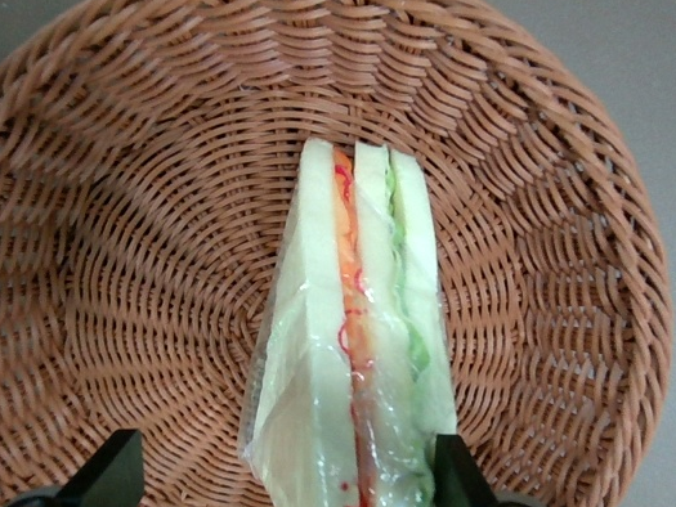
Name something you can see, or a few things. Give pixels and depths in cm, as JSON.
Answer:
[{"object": "basket", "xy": [104, 220], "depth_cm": 22.3}, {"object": "sandwich", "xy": [354, 389], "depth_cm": 14.1}]

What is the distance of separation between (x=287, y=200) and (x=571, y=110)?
114 millimetres

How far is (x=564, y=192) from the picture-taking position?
19.3 cm

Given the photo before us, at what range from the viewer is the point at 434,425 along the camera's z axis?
0.146m

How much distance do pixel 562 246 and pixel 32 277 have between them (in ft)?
0.746

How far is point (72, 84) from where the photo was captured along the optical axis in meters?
0.182

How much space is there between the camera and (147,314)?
228 mm

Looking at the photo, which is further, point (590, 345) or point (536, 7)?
point (536, 7)

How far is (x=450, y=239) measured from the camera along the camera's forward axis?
0.724ft

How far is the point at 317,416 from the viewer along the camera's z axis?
0.449ft

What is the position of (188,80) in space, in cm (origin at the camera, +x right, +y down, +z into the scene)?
(-6.0, -7.0, 20.3)

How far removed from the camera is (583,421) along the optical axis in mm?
203

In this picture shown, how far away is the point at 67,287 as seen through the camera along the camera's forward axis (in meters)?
0.229

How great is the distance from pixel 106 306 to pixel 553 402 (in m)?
0.206

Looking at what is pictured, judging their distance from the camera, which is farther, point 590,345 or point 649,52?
point 649,52

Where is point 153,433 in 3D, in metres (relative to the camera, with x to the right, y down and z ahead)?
(-0.090, 0.088, 0.237)

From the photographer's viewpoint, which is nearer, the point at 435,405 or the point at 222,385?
the point at 435,405

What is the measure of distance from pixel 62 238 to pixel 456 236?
176 millimetres
